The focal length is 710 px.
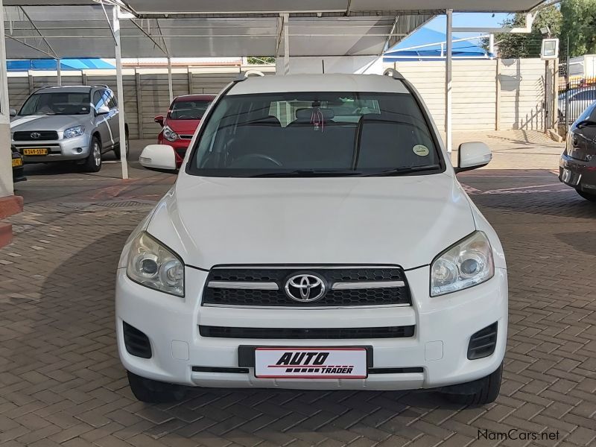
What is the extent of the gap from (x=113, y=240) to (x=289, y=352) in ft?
17.8

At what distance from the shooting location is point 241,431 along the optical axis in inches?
134

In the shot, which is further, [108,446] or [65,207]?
[65,207]

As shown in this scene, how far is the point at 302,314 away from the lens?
9.78 ft

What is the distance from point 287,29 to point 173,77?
39.8ft

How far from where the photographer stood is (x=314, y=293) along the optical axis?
9.92ft

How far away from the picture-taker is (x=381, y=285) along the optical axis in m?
3.01

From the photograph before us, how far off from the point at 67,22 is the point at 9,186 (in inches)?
561

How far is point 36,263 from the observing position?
6.93 metres

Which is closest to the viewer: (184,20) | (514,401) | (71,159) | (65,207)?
(514,401)

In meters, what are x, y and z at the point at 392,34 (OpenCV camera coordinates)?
(2.72, -5.41, 20.47)

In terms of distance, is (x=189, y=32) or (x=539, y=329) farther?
(x=189, y=32)

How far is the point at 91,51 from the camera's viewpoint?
2478 cm

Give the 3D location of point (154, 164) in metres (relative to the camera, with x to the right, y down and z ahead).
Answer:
(-0.94, -0.39, 4.71)

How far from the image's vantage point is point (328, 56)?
85.4ft

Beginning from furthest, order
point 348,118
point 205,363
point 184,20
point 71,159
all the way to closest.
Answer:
point 184,20 → point 71,159 → point 348,118 → point 205,363

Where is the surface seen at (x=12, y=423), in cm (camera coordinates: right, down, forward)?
(-141, 99, 353)

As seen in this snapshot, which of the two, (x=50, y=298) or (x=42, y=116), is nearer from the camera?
(x=50, y=298)

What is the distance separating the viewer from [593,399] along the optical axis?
3684mm

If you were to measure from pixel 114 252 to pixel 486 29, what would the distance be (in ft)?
43.4

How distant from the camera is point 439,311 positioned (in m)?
3.00

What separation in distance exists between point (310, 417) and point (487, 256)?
1.17m

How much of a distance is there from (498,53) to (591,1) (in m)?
6.07
